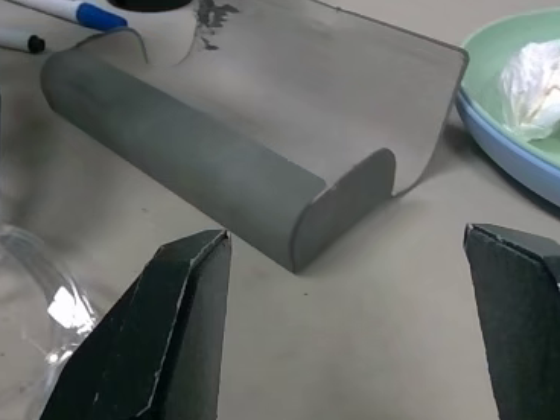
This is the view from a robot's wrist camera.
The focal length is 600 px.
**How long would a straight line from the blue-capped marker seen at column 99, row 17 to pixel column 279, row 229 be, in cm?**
~14.7 centimetres

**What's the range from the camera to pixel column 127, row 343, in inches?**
~2.7 inches

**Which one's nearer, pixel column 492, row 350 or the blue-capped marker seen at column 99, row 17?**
pixel column 492, row 350

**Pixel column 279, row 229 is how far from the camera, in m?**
~0.162 metres

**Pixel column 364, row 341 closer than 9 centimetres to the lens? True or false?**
false

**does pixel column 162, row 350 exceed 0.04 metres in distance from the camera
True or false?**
true

